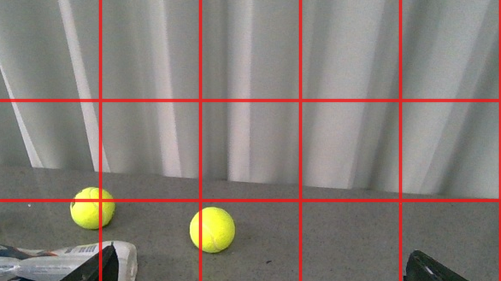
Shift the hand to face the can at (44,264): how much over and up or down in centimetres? Left: 22.6cm / down: 21.5cm.
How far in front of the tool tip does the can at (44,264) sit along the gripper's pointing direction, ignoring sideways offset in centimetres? 22.0cm.
